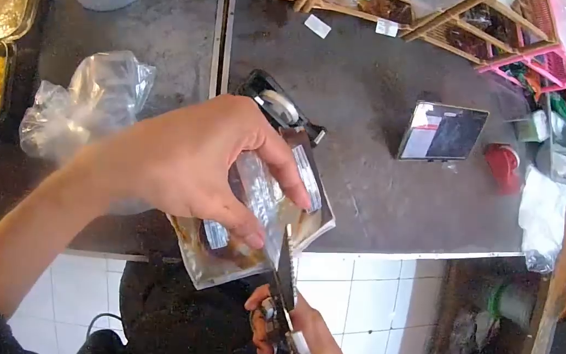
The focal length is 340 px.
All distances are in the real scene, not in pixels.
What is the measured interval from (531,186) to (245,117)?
1134 millimetres

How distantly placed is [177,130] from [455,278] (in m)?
1.912

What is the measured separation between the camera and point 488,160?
91.6cm

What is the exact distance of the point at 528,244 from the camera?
0.949 m

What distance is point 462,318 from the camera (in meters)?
1.604

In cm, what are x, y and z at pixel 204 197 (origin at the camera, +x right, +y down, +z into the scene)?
(-4.5, 1.1, 19.0)

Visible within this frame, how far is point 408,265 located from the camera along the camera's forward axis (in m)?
1.737

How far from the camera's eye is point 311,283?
65.26 inches

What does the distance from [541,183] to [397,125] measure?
2.051 ft

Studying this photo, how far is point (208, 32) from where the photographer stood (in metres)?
0.712

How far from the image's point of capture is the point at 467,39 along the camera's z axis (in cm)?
88.5

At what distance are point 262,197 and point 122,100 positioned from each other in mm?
500

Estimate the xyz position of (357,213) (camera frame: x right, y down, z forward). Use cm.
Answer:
(18.2, 8.6, 80.9)

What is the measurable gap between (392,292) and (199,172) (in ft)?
5.891

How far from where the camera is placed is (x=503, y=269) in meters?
1.532

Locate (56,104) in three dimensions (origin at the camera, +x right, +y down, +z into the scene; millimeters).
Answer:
(-419, -148, 521)

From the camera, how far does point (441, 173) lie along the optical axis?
88.0 cm
